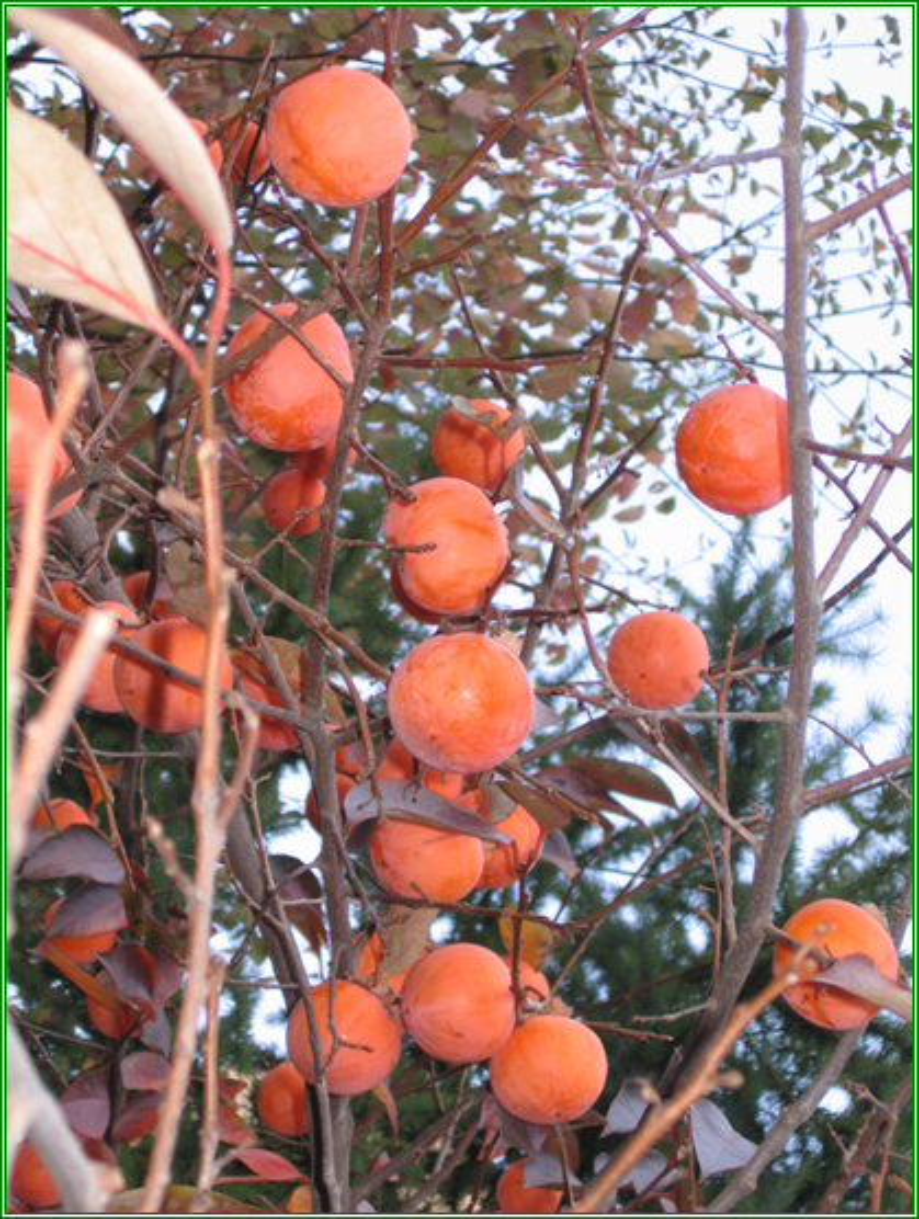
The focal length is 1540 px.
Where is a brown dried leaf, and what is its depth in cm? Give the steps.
Location: (139, 115)
Edge pixels: (23, 5), (231, 242)
Span in the image = √((231 - 23)² + (242 - 5)²) = 315 px
True span ≈ 8.4 cm
Distance = focal length × true span / span in the image = 1540 × 8.4 / 315 = 41.1 cm
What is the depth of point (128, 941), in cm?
79.5
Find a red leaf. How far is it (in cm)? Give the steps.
Location: (75, 858)
Edge pixels: (23, 864), (117, 858)
Span in the image = √((117 - 23)² + (864 - 858)²) = 94 px
True span ≈ 4.6 cm
Distance = focal length × true span / span in the image = 1540 × 4.6 / 94 = 75.4 cm
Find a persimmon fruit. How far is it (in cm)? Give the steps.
Location: (338, 137)
Edge pixels: (266, 126), (411, 147)
Span in the image = √((411 - 266)² + (147 - 126)²) = 147 px
True span ≈ 6.4 cm
Distance = focal length × true span / span in the image = 1540 × 6.4 / 147 = 67.0 cm
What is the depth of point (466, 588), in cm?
73.0
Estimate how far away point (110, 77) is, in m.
0.41
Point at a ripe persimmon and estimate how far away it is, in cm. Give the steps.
Location: (288, 384)
Edge pixels: (275, 448), (295, 305)
Span in the image = √((295 - 275)² + (448 - 305)²) = 144 px
True span ≈ 6.9 cm
Distance = focal length × true span / span in the image = 1540 × 6.9 / 144 = 73.8 cm
